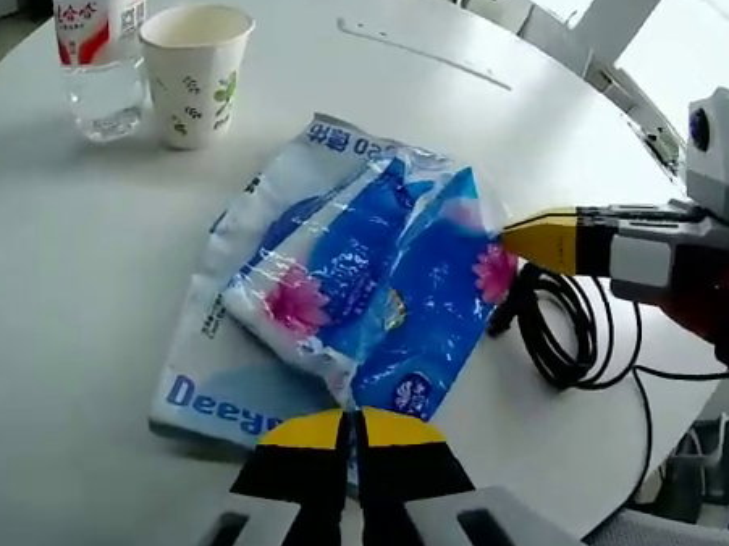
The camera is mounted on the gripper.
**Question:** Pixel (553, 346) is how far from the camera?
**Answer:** 0.193 m from the camera.

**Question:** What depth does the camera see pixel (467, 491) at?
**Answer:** 0.063 m.

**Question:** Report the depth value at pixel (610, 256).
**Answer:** Depth: 0.130 m.

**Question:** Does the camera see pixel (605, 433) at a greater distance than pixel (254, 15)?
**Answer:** No

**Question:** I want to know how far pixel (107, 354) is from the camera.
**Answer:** It's roughly 0.121 m from the lens.

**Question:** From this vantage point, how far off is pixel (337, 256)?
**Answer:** It's about 0.152 m away.

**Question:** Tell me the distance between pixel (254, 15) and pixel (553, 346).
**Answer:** Roughly 0.468 m in a straight line.

